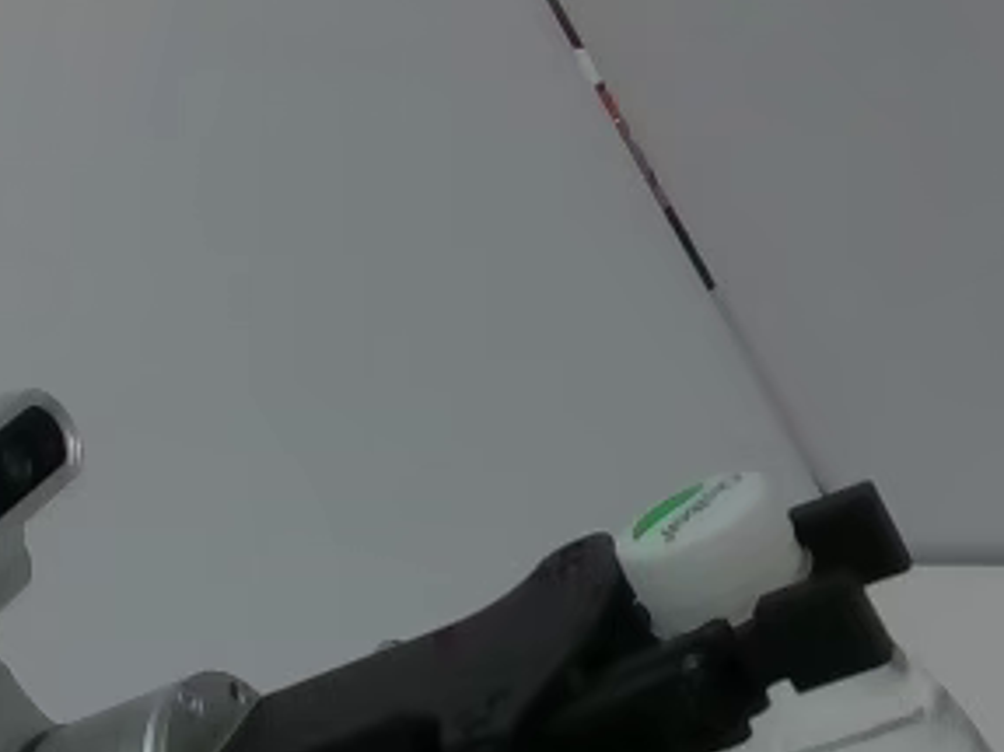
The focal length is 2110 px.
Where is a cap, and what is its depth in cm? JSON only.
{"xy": [711, 547], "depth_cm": 41.1}
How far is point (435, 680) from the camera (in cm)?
44.1
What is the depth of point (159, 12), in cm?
88.2
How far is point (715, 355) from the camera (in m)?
0.95
